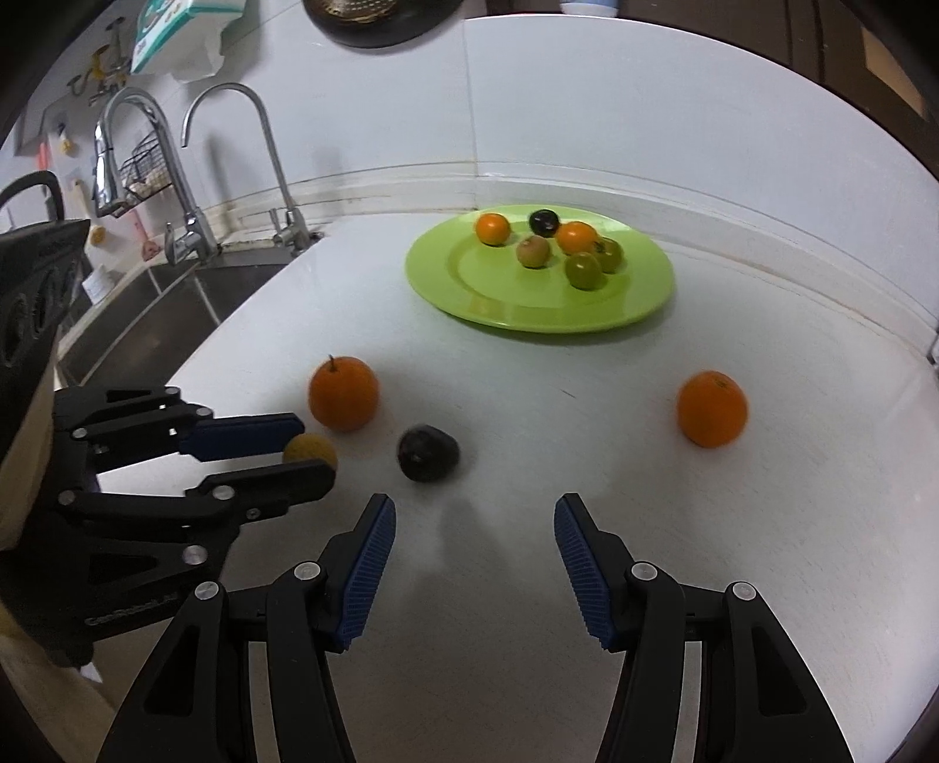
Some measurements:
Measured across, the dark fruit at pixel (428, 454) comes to 1 in.
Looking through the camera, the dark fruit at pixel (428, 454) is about 6 in away.
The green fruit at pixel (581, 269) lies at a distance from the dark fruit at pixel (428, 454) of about 7 in.
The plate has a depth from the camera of 11 in.
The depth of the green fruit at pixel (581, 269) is 9 in.
